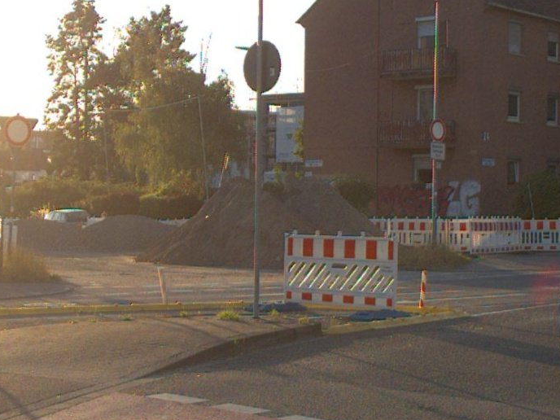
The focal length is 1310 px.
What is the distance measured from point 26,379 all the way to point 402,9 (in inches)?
1825

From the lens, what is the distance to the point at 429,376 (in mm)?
11845

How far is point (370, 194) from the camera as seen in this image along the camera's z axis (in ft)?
171

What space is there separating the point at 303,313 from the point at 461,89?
39.2 metres

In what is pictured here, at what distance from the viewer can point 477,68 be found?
53871 millimetres

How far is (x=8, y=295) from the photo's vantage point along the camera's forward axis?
21907mm

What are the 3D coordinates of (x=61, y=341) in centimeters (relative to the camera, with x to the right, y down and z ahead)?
(-220, 127, 1334)

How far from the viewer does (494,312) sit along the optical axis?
63.6 ft

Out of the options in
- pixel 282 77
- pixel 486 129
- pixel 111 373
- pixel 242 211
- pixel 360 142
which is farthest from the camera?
pixel 360 142

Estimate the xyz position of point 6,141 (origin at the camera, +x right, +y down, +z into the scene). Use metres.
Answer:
(-5.31, -1.27, 25.63)

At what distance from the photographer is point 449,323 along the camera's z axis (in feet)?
56.6

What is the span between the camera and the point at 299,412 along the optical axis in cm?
988

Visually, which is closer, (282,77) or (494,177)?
(282,77)

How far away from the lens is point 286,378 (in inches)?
459

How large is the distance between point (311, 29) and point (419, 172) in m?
8.41

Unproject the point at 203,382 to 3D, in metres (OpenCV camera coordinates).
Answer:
(-0.65, 1.41, 11.25)

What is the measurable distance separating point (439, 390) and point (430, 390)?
9cm

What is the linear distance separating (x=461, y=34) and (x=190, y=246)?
20515 mm

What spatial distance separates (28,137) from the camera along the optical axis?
2604 centimetres

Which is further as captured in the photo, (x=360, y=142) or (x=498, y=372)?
(x=360, y=142)

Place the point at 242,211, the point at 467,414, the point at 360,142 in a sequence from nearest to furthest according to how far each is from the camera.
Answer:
the point at 467,414, the point at 242,211, the point at 360,142

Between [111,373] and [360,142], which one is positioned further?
[360,142]

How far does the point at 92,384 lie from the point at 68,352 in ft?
5.48
